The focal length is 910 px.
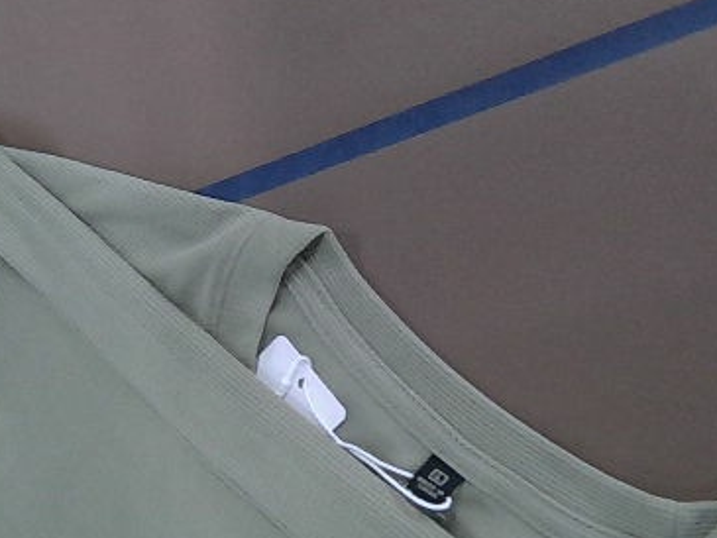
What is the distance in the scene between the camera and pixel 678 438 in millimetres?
280

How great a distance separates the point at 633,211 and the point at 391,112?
3.50 inches

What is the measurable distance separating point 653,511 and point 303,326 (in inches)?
5.21

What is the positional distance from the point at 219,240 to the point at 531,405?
0.13 metres

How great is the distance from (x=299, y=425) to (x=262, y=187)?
8.8 centimetres

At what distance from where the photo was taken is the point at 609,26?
29.9 cm

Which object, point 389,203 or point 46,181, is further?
point 46,181

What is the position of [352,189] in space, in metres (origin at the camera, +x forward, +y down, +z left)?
(0.323, -0.028, 0.002)

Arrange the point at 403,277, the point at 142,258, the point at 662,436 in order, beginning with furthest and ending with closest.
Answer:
1. the point at 142,258
2. the point at 403,277
3. the point at 662,436

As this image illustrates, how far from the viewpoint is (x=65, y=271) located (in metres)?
0.36

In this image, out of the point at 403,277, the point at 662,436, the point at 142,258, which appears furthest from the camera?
the point at 142,258

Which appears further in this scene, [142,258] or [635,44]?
[142,258]

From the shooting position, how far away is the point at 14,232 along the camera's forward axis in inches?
14.60

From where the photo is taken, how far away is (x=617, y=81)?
0.30m

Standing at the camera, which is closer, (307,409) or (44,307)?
(307,409)

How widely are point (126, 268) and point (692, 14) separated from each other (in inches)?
8.55

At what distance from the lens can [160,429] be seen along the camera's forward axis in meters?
0.34

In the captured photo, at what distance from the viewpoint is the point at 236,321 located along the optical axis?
33.3 centimetres

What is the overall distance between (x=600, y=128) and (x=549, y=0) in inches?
1.83

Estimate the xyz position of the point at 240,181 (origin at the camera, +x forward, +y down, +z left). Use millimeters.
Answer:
(338, -32, 44)

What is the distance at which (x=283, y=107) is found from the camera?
13.18 inches

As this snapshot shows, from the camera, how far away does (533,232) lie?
30.1 centimetres

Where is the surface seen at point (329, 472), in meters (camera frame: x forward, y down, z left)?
(0.315, 0.071, 0.010)
